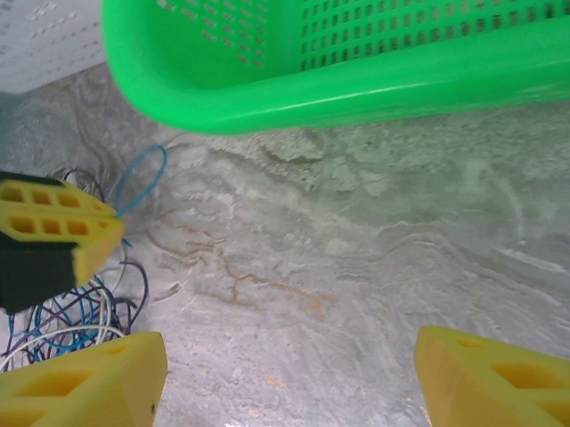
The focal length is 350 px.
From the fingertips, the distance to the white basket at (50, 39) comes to 0.27 meters.
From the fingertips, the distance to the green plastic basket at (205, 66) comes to 0.13 meters.
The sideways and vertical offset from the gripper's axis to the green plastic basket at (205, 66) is 0.04 meters left and 0.07 meters up.
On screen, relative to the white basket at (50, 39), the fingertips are lower.
